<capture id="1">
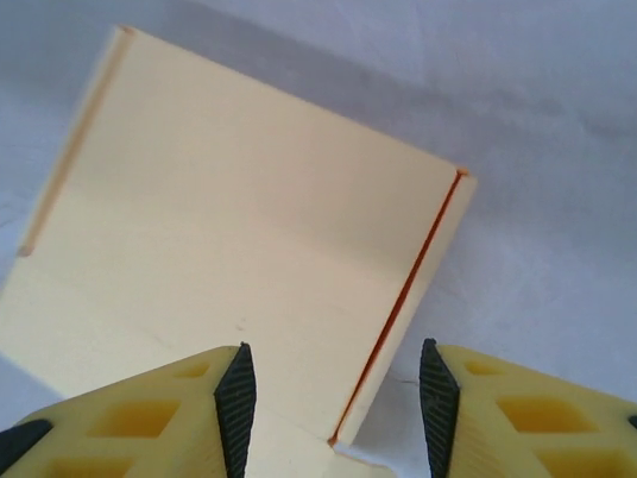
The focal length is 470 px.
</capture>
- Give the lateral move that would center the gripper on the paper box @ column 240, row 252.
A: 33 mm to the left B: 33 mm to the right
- A
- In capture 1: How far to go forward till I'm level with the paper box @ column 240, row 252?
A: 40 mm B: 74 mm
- B
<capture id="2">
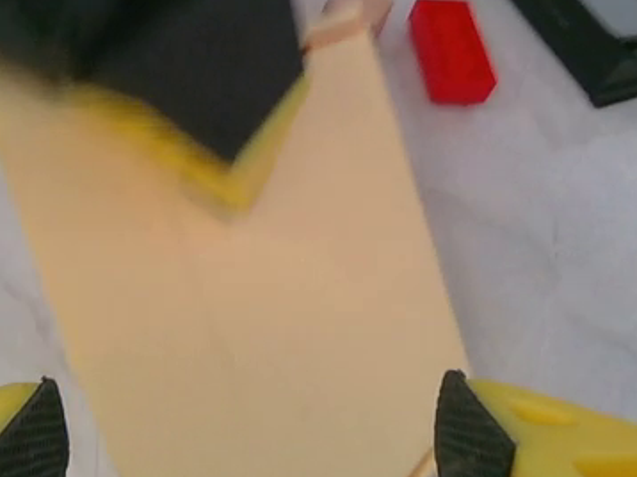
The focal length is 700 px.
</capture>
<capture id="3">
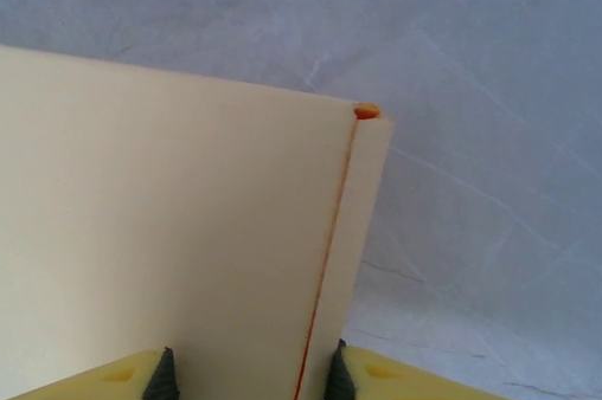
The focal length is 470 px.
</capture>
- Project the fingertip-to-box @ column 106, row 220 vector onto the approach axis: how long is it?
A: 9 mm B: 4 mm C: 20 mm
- C
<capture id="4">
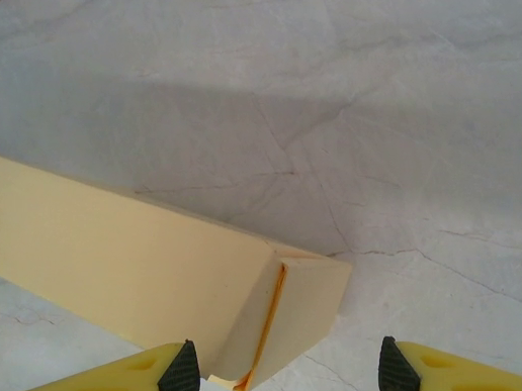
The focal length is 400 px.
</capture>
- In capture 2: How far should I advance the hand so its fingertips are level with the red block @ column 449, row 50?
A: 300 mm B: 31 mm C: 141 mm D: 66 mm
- A
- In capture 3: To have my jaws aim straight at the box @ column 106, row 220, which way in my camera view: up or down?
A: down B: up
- B
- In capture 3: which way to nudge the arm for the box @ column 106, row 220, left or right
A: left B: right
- A
